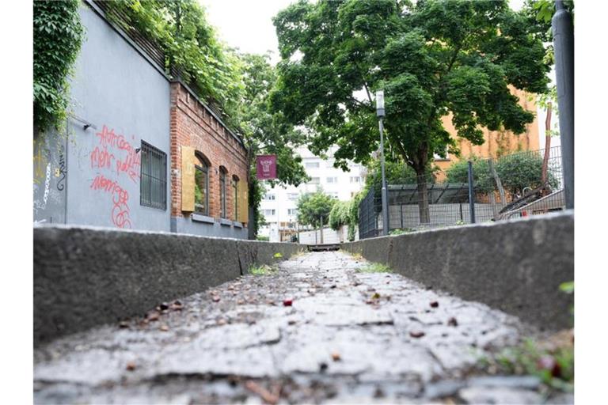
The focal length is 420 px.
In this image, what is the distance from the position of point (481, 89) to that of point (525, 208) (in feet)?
20.2

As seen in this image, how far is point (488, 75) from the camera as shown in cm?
1374

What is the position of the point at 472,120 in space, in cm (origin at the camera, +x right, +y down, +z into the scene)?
(667, -325, 1656)

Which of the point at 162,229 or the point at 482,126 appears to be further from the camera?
the point at 482,126

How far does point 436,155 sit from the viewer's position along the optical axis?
23.1 m

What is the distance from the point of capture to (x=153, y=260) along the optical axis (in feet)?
8.53

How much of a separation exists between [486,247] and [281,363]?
4.20 ft

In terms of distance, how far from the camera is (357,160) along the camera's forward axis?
59.3 ft

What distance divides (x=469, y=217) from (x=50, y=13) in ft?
27.8

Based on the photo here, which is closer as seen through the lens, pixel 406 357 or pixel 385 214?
pixel 406 357

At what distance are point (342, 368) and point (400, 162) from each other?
19243mm

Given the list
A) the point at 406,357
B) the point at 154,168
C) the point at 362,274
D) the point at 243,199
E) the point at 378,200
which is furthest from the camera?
the point at 243,199

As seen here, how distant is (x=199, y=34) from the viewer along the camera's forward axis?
10836mm

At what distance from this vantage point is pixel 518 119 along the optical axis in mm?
14336

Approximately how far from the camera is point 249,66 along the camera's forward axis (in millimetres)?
19375

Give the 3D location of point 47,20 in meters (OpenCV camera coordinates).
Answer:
(-3.17, -2.25, 5.17)

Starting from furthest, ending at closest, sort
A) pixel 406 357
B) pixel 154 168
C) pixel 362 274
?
pixel 154 168, pixel 362 274, pixel 406 357

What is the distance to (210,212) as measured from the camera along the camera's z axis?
12.0 metres

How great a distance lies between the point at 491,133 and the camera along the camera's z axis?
74.3ft

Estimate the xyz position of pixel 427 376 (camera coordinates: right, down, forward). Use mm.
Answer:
(427, 602, 1447)

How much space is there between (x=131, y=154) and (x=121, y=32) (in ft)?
6.95

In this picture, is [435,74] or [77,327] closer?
[77,327]

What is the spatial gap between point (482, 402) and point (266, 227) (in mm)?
64086
